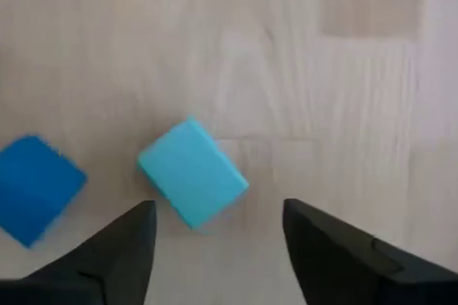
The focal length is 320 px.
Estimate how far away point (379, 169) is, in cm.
15.0
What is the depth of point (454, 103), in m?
0.151
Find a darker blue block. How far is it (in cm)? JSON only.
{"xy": [25, 187], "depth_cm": 11.8}
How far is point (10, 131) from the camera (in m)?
0.134
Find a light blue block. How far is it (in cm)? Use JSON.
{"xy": [191, 184], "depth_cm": 12.6}
